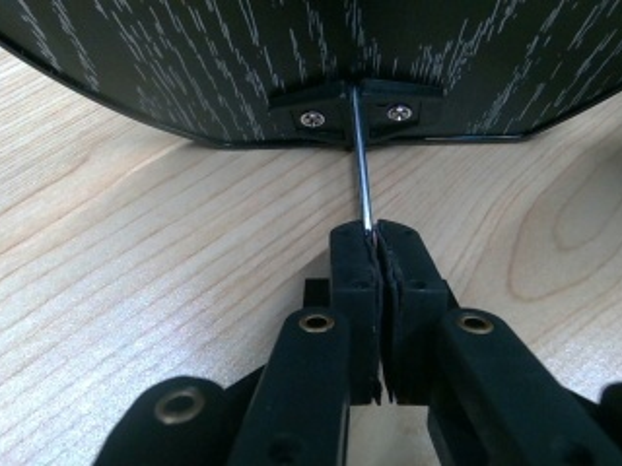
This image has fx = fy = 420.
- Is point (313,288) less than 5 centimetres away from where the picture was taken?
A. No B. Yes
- A
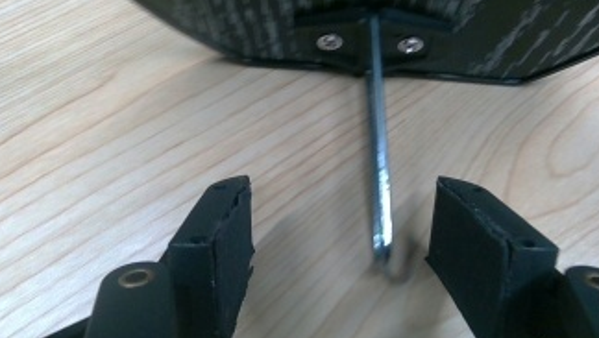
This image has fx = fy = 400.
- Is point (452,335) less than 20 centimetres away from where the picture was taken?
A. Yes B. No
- A
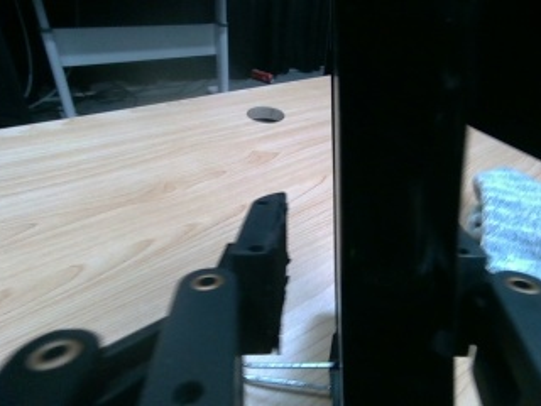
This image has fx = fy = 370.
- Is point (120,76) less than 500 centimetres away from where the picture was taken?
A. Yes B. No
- A
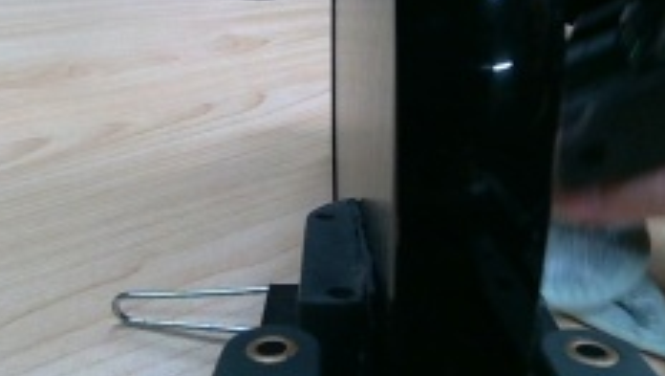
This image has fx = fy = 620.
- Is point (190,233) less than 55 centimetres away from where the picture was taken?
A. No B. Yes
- B
